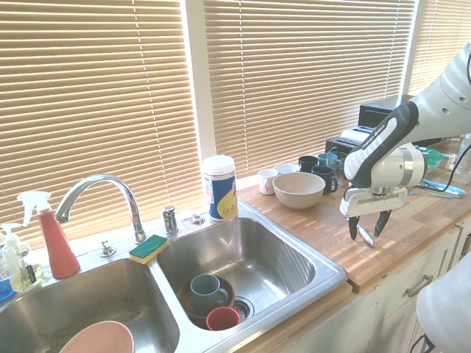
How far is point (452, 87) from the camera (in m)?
0.45
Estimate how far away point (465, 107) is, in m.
0.45
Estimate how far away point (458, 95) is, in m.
0.45
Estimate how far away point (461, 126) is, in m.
0.48
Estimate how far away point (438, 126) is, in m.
0.50
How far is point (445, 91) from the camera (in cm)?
47.0
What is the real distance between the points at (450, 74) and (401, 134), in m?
0.12
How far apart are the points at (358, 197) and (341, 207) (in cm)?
5.4
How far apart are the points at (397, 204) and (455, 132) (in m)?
0.39
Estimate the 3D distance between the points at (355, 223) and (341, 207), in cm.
7.3
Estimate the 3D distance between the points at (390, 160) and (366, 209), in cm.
21.3
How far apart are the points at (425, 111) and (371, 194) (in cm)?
34.5
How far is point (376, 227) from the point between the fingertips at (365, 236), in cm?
4.5
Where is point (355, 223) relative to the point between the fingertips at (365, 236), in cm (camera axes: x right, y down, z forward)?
-5.0, -4.9, -5.1
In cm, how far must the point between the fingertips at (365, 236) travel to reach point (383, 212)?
9.2
